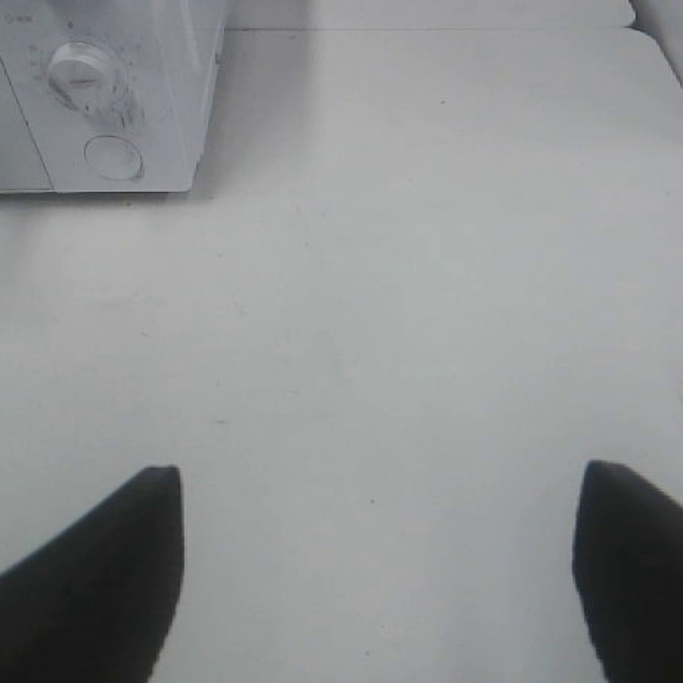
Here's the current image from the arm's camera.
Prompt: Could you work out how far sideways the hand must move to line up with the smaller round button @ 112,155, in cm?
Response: 16.5 centimeters left, roughly.

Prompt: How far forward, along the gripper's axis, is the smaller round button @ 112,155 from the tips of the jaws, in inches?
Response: Around 15.4 inches to go.

